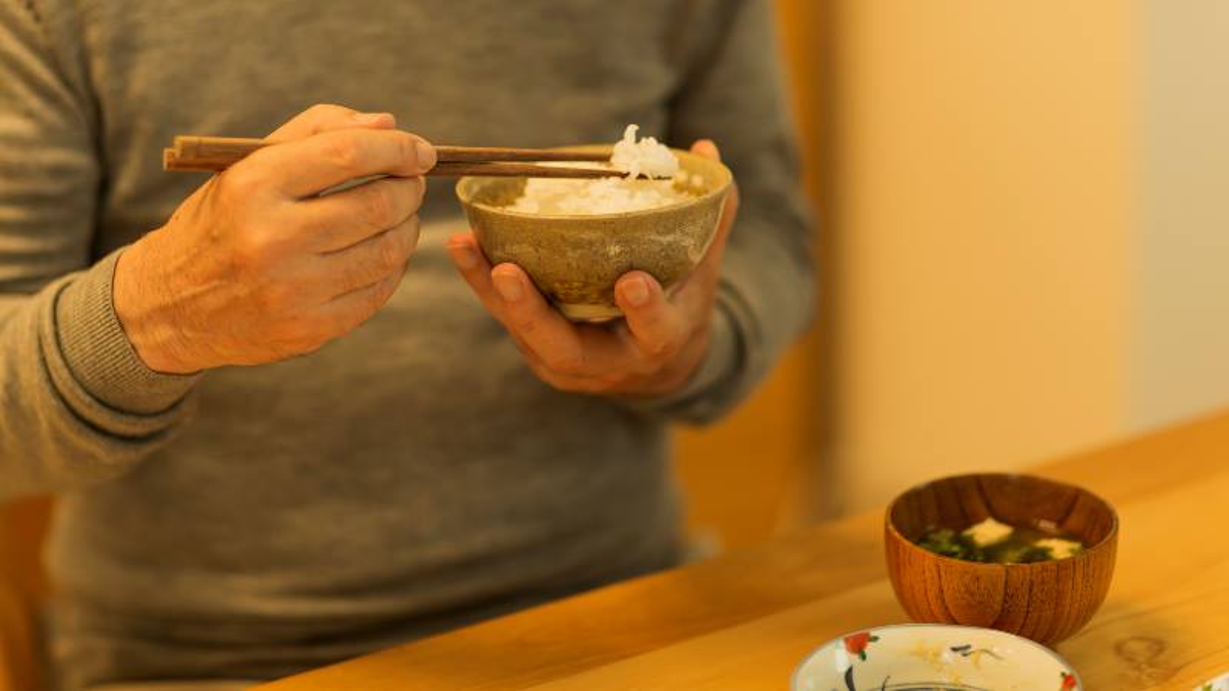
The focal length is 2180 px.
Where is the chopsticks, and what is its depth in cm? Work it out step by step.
Pixel: (449, 158)
Edge pixels: (163, 149), (619, 172)
Apparent size = √((619 - 163)² + (172 - 149)²) = 457 px
True size ≈ 20.0 cm
Distance from the camera = focal length · true size / apparent size = 2180 · 20.0 / 457 = 95.4 cm
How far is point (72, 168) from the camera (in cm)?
111.9
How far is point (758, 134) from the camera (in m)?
1.29
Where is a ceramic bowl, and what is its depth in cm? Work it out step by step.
Pixel: (598, 238)
Edge pixels: (481, 244), (715, 232)
Apparent size = √((715 - 481)² + (244 - 232)²) = 234 px
True size ≈ 10.5 cm
Distance from the camera = focal length · true size / apparent size = 2180 · 10.5 / 234 = 97.8 cm
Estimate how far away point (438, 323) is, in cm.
118.3
